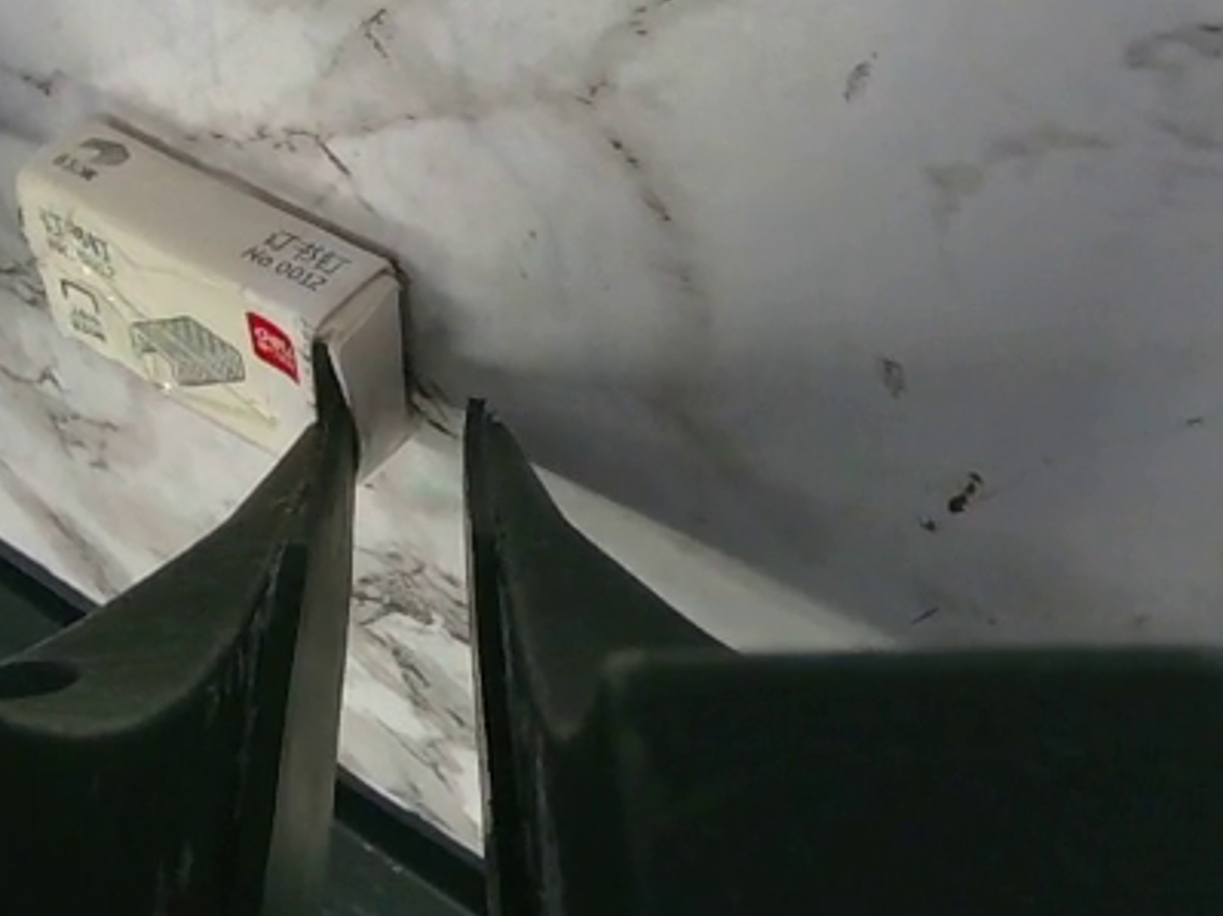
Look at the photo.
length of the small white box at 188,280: 6.1 cm.
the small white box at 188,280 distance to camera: 15.0 cm.
